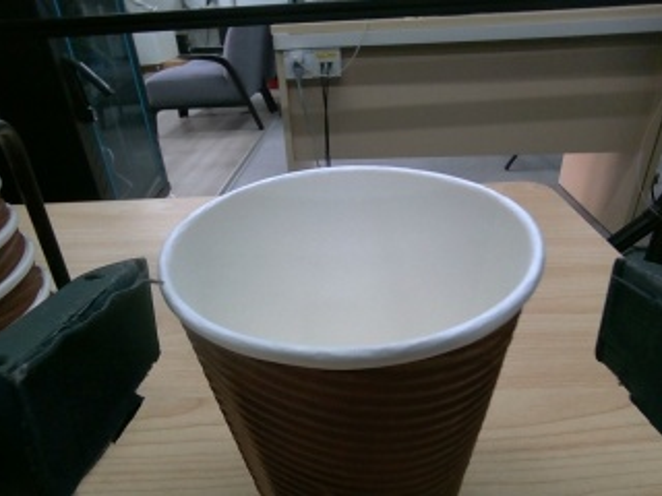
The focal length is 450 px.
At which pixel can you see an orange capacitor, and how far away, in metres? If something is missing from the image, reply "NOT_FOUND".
NOT_FOUND
